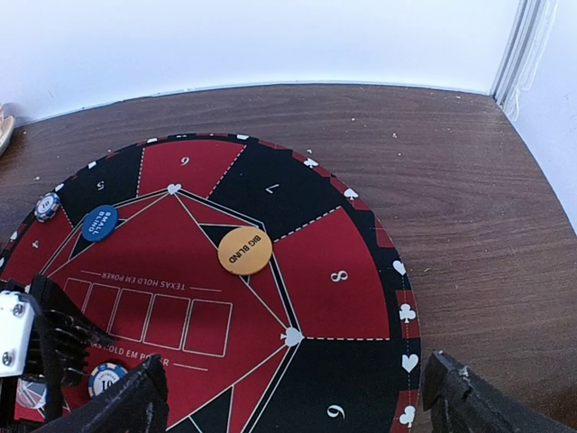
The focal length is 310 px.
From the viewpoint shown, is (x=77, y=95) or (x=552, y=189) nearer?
(x=552, y=189)

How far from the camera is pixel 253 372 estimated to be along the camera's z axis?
20.7 cm

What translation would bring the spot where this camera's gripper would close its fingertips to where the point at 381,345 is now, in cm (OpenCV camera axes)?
(6.7, 4.7, 12.2)

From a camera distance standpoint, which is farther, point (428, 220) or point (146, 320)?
point (428, 220)

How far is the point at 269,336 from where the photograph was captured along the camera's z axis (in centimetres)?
22.3

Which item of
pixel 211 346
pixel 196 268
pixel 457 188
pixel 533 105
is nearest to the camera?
pixel 211 346

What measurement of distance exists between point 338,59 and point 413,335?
1.324 ft

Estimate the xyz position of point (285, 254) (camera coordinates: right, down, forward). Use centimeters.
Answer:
(-0.7, 3.6, 26.6)

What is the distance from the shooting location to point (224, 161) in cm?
34.1

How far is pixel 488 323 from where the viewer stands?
0.712 ft

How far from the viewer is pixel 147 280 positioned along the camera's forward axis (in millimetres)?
253

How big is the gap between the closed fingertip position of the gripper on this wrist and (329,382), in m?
0.13

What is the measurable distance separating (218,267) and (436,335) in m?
0.19

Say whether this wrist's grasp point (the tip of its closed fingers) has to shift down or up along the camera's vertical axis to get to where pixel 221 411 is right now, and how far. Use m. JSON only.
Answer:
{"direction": "down", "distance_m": 0.090}

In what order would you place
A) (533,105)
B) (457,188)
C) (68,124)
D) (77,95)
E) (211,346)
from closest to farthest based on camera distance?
1. (211,346)
2. (457,188)
3. (533,105)
4. (68,124)
5. (77,95)

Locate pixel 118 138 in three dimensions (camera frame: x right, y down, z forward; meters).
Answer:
(-0.255, -0.111, 0.389)

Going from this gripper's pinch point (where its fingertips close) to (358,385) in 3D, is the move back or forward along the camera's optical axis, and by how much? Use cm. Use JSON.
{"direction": "forward", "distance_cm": 10.5}

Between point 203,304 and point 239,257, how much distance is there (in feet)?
0.17

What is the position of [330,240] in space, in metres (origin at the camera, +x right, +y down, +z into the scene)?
(0.034, 0.024, 0.273)

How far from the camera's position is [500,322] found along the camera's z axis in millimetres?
216

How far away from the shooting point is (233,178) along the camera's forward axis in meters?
0.32

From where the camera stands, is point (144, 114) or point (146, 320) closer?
point (146, 320)

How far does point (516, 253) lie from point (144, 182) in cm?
41.6

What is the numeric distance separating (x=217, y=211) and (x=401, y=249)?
0.590 feet

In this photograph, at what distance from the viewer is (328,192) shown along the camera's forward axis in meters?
0.31

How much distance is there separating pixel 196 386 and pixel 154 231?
15.7cm

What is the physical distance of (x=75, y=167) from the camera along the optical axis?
35.9cm
